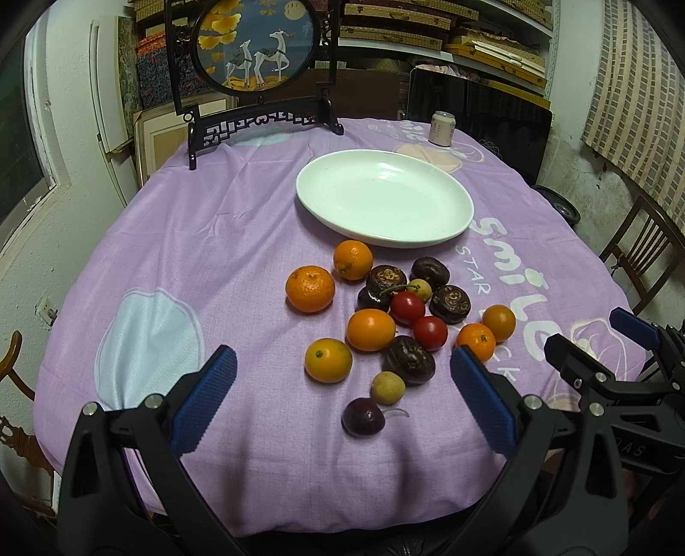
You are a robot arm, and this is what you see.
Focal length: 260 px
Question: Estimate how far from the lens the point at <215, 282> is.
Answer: The z-distance from the camera to the point at <215, 282> is 25.5cm.

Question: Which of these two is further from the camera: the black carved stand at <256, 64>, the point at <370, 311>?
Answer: Measured from the camera, the farther of the black carved stand at <256, 64> and the point at <370, 311> is the black carved stand at <256, 64>.

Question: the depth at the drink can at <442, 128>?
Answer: The z-distance from the camera to the drink can at <442, 128> is 57.4cm.

